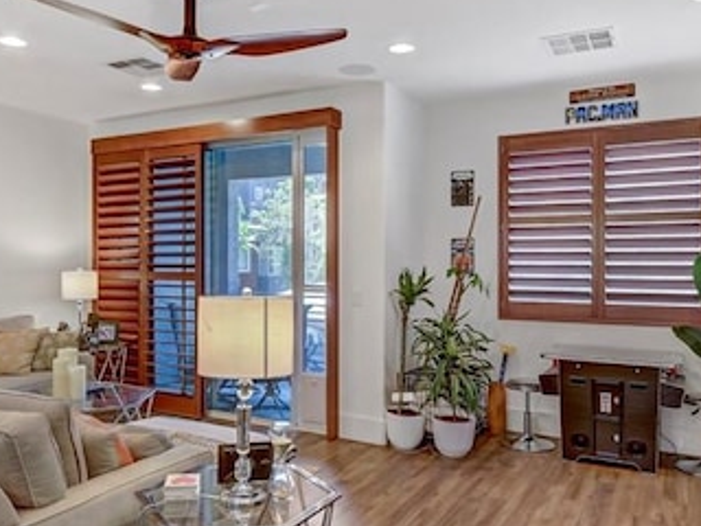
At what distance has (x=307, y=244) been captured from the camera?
530 cm

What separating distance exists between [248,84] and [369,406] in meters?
2.65

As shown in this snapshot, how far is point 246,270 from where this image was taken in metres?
5.60

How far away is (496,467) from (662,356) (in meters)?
1.41

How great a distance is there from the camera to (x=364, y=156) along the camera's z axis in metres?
5.02

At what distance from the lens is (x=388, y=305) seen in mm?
5026

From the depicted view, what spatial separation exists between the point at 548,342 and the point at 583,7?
2.66 metres

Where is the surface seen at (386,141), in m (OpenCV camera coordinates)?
(0.27, -0.93, 4.99)

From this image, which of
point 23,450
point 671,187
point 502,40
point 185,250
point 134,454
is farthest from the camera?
point 185,250

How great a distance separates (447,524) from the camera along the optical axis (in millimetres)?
3509

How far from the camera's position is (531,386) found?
4.88m

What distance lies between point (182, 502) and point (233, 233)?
3699 mm

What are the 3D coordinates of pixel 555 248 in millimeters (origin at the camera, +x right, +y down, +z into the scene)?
(1596, -113, 5203)

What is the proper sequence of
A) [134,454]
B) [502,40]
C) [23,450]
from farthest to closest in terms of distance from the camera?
[502,40], [134,454], [23,450]

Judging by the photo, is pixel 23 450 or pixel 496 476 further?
pixel 496 476

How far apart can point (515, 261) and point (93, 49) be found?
3.50 meters

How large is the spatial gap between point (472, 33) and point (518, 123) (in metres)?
1.59

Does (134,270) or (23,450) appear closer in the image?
(23,450)

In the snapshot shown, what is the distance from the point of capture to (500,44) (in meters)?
4.08

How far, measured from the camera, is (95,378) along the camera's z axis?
5.62 m

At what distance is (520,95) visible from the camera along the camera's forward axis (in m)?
5.29

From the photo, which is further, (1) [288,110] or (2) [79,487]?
(1) [288,110]

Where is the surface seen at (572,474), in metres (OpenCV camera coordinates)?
(1.45, 1.39, 4.36)
